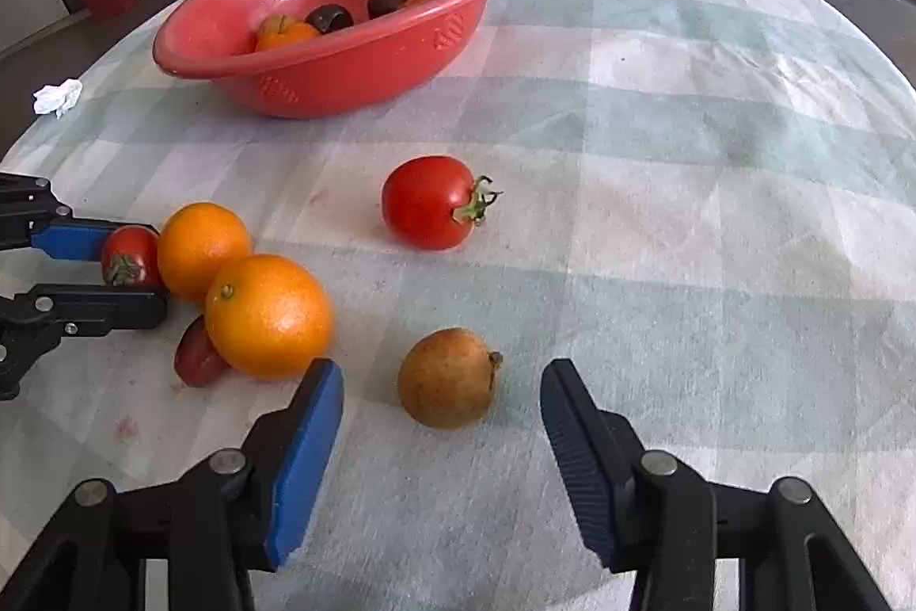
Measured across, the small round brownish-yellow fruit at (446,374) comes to 1.0 in.
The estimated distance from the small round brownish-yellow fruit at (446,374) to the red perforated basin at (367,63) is 4.9 in.
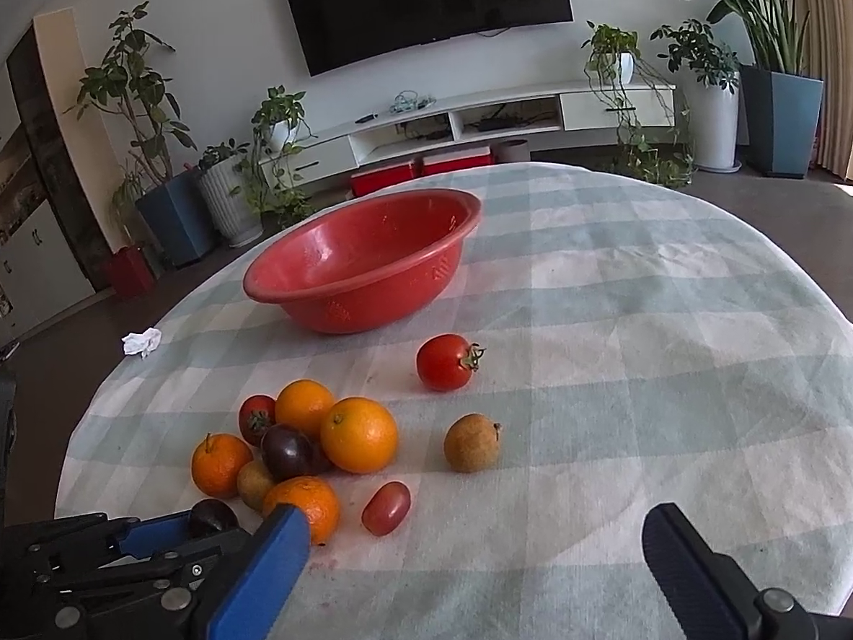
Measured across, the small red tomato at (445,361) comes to 1.3 in.
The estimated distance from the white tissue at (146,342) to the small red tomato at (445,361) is 14.6 in.
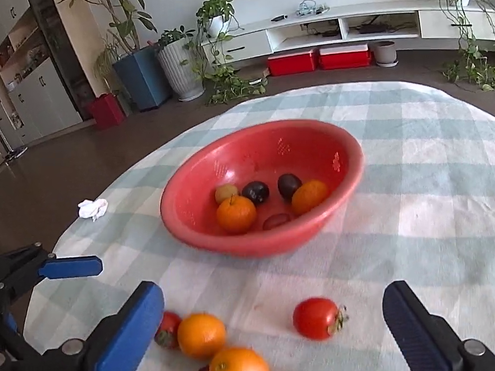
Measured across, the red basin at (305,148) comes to 7.1 in.
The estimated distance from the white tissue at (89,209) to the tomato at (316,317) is 14.7 in.
